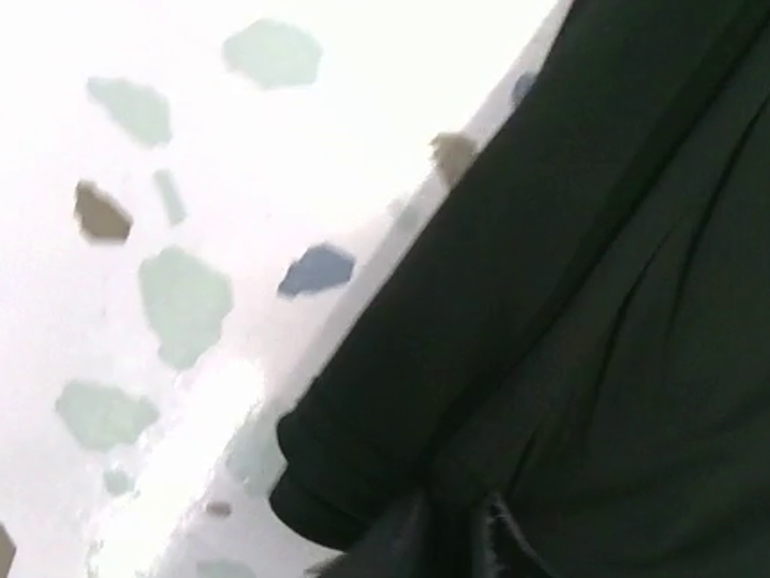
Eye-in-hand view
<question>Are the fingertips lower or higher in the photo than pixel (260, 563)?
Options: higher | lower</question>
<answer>higher</answer>
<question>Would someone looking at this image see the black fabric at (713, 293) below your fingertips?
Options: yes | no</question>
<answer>no</answer>
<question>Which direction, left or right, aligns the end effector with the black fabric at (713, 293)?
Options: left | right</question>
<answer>right</answer>
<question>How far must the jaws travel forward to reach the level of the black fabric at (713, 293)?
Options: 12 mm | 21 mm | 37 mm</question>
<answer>37 mm</answer>
